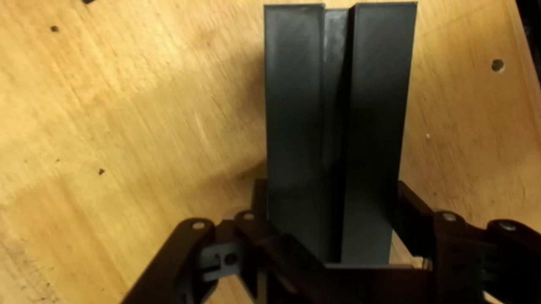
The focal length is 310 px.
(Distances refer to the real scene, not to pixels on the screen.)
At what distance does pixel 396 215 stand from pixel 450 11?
15.0 centimetres

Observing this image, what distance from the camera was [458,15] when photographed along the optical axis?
20.9 cm

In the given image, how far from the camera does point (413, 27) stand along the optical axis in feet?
0.42

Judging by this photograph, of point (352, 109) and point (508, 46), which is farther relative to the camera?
point (508, 46)

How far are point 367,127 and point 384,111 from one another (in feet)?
0.03

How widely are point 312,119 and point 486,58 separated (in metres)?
0.16

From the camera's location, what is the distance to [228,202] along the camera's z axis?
220 millimetres

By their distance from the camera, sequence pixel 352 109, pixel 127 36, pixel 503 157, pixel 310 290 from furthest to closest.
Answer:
1. pixel 503 157
2. pixel 127 36
3. pixel 352 109
4. pixel 310 290

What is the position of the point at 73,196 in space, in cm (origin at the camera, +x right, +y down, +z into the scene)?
(-13.5, 2.9, 21.2)

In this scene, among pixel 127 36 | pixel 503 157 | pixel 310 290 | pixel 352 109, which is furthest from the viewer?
pixel 503 157

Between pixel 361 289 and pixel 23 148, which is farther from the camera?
pixel 23 148

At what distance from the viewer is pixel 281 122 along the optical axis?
0.14m

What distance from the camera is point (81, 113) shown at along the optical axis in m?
0.20

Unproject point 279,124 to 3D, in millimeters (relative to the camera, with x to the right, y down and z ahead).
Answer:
(3, -13, 140)

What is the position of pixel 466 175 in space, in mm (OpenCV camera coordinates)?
(144, 16, 230)

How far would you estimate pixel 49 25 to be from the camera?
19.2cm

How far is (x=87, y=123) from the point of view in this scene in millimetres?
204

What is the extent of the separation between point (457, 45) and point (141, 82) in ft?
0.70

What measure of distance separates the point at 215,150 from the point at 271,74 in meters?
0.10

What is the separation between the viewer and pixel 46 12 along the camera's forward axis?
190 millimetres

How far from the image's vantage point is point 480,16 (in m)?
0.21

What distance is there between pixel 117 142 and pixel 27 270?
11.4cm
